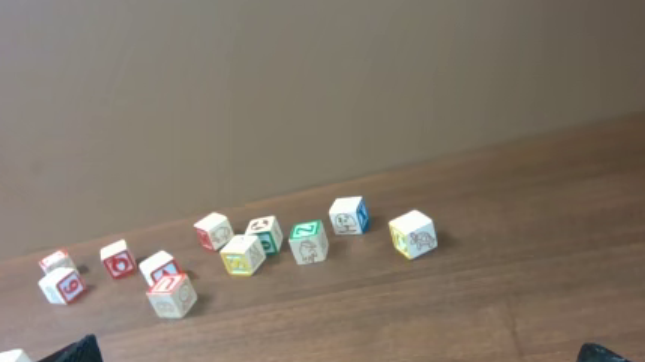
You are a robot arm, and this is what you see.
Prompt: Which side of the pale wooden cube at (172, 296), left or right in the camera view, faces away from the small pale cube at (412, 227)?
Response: Left

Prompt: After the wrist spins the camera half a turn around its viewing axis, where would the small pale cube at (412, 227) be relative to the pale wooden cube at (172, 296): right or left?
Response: Left

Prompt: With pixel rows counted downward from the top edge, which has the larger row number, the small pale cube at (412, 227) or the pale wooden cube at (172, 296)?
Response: The pale wooden cube

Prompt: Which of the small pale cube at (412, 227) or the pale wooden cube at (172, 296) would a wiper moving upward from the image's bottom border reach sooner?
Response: The pale wooden cube

